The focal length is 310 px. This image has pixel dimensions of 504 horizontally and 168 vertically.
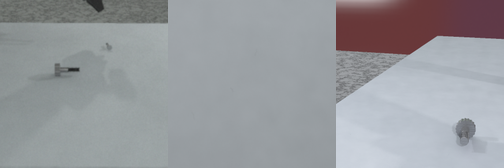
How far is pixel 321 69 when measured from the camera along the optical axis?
26.1 centimetres

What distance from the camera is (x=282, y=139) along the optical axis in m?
0.227

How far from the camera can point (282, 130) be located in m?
0.229

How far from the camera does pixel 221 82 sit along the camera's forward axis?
0.216m

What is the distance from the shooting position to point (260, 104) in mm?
226
